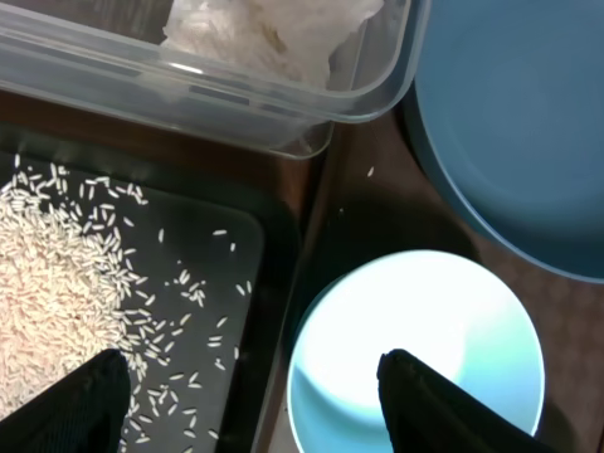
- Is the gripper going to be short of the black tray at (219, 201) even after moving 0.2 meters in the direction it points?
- No.
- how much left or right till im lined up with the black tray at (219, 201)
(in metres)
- Left by 0.017 meters.
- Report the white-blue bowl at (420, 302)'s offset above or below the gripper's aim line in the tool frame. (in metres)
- Down by 0.060 meters.
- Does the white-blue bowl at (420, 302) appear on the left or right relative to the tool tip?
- Right.
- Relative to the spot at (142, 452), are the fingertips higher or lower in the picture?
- Higher.
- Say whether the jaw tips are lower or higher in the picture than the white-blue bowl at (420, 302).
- Lower.
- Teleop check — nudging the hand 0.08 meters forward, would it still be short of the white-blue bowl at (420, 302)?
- Yes.
